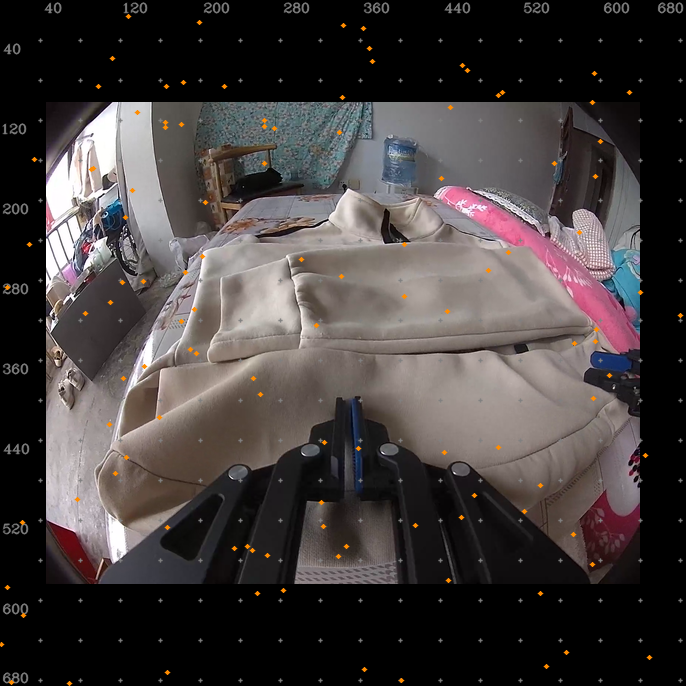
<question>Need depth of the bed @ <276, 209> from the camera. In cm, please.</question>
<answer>approximately 43.1 centimeters</answer>
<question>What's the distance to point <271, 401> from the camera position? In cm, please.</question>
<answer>approximately 12.1 centimeters</answer>
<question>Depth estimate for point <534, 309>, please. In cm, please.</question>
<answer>approximately 16.2 centimeters</answer>
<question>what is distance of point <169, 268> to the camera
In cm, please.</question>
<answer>approximately 114.8 centimeters</answer>
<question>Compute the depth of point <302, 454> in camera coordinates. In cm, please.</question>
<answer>approximately 7.9 centimeters</answer>
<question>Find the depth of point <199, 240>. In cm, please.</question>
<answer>approximately 110.1 centimeters</answer>
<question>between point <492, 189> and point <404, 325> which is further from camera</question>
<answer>point <492, 189></answer>
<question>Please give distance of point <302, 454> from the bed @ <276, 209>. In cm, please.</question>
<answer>approximately 52.3 centimeters</answer>
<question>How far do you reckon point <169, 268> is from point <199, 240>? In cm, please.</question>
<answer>approximately 31.7 centimeters</answer>
